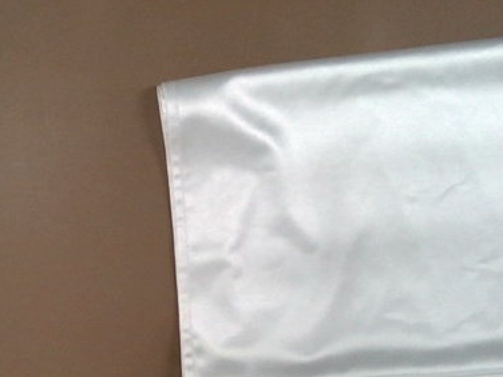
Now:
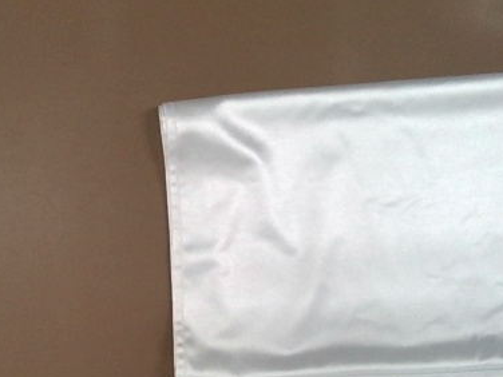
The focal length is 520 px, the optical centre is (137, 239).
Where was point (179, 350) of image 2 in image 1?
[188, 361]
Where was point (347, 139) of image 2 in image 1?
[376, 117]
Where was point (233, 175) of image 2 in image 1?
[245, 164]
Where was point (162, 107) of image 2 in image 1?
[161, 88]
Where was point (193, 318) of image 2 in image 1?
[202, 325]
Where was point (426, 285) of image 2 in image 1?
[461, 280]
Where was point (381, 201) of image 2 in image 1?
[414, 187]
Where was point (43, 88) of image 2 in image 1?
[21, 68]
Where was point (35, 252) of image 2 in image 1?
[23, 257]
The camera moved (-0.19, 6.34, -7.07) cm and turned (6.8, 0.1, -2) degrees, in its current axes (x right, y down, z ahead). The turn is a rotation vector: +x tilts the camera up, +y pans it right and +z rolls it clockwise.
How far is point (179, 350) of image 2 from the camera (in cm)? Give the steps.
Match in image 1: (188, 361)
Lens distortion: small
With the camera's turn undone = (188, 361) rotated by (-6.8, -0.1, 2) degrees = (183, 430)
Disparity in y = 430 − 350 = 80 px
Pixels from centre = 430 − 239 = 191 px
Depth = (focal length × move down − pixels from centre × move ahead) ÷ disparity = (520 × 6.34 − 191 × (-7.07)) ÷ 80 = (3296.8 − (-1350.37)) ÷ 80 = 4647.17 ÷ 80 = 58.1 cm
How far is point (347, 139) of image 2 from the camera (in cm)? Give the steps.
Match in image 1: (376, 117)
Lens distortion: small
With the camera's turn undone = (376, 117) rotated by (-6.8, -0.1, 2) degrees = (373, 189)
Disparity in y = 189 − 139 = 50 px
Pixels from centre = 189 − 239 = -50 px
Depth = (focal length × move down − pixels from centre × move ahead) ÷ disparity = (520 × 6.34 − (-50) × (-7.07)) ÷ 50 = (3296.8 − 353.5) ÷ 50 = 2943.3 ÷ 50 = 58.9 cm
